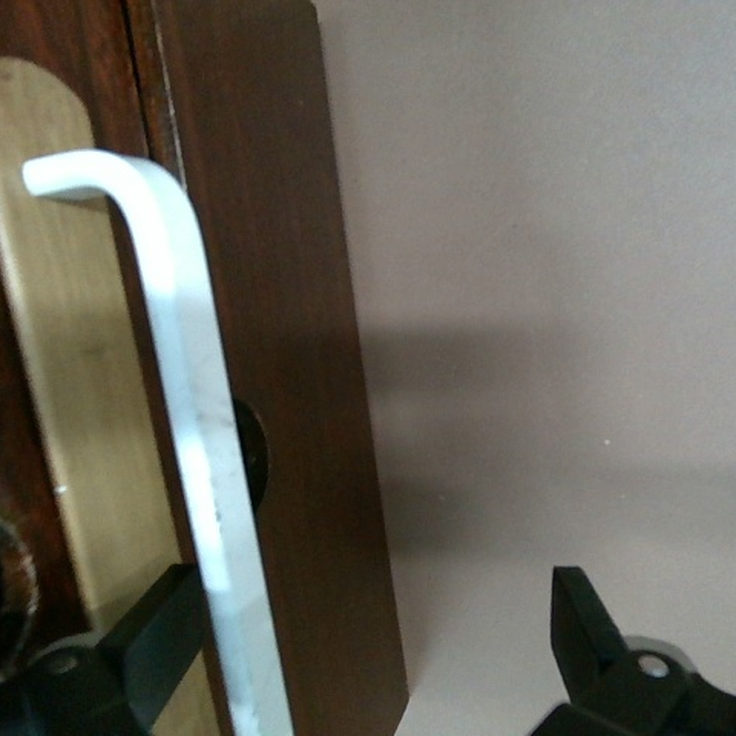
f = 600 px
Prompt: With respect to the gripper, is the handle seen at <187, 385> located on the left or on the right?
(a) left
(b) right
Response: a

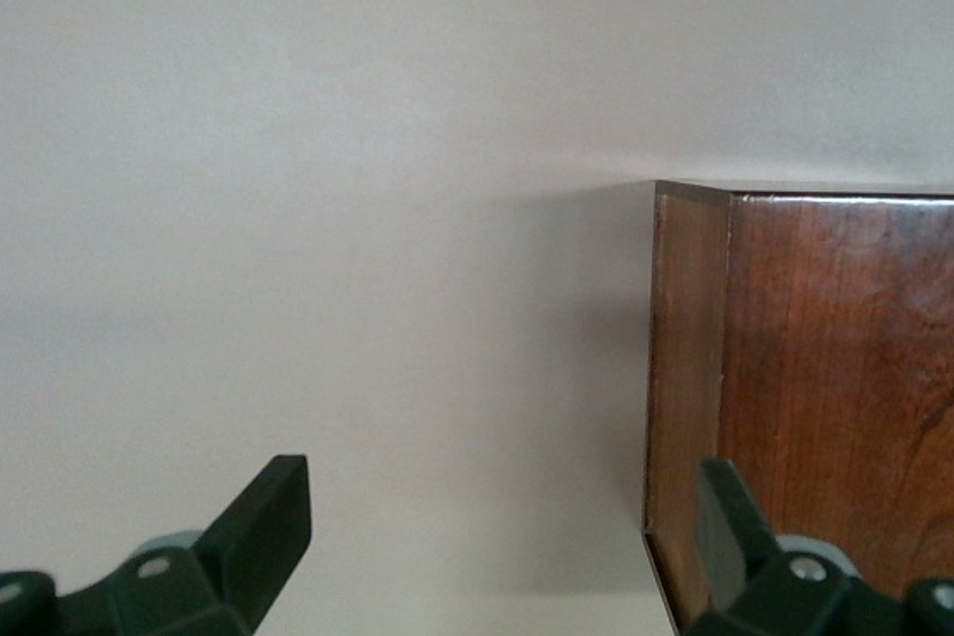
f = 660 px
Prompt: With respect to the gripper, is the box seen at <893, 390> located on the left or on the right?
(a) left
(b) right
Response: b

